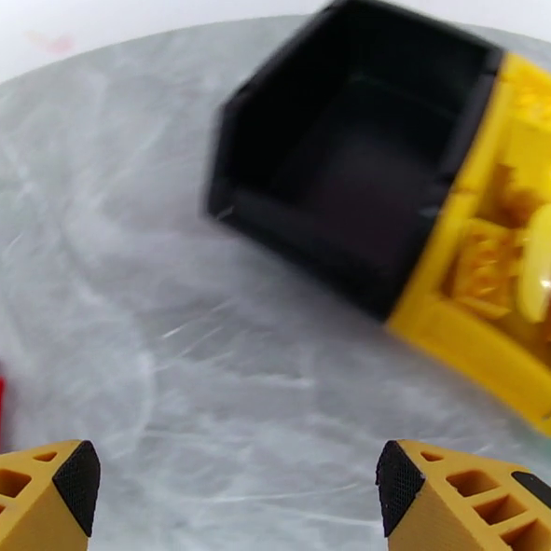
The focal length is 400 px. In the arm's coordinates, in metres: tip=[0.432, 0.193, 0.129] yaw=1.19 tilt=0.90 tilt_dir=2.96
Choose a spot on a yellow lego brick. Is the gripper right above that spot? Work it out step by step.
Yellow lego brick: pixel (482, 286)
Where the gripper would land: (294, 443)
Offset right in the image ~ 0.110 m
Offset up in the image ~ 0.070 m
Image right, in the arm's axes = (cos(yaw), sin(yaw)) = (cos(1.19), sin(1.19)) = (0.372, 0.928)
Image up, in the arm's axes = (-sin(yaw), cos(yaw)) = (-0.928, 0.372)
Move = offset right * image right + offset up * image up = 0.110 * (0.372, 0.928) + 0.070 * (-0.928, 0.372) = (-0.024, 0.128) m
New position = tip + move = (0.432, 0.193) + (-0.024, 0.128) = (0.408, 0.321) m
Length of the move = sqrt((-0.024)**2 + 0.128**2) = 0.130 m
Lined up (within 0.02 m)? 0.130 >= 0.02, so no
